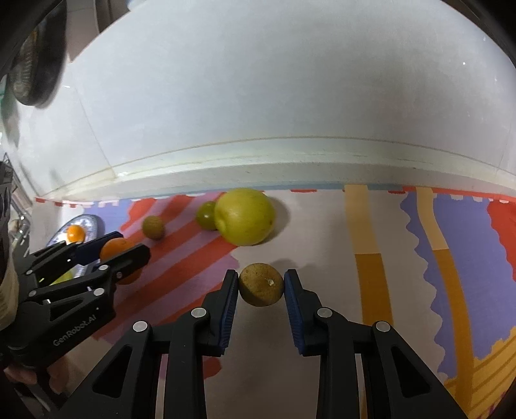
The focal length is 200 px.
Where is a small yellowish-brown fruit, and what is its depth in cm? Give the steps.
Pixel: (205, 216)
Endpoints: (205, 202), (206, 229)
Apparent size = √((206 − 205)² + (229 − 202)²) = 27 px
Physical size ≈ 2.6 cm
Depth = focal length × physical size / apparent size = 200 × 2.6 / 27 = 19.3 cm
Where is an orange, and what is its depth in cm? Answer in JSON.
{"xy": [119, 245], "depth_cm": 13.3}
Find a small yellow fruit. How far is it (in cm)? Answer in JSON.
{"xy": [260, 284], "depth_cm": 10.9}
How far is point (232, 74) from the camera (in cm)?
13.5
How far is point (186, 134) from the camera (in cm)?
18.5
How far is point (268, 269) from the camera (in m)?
0.116
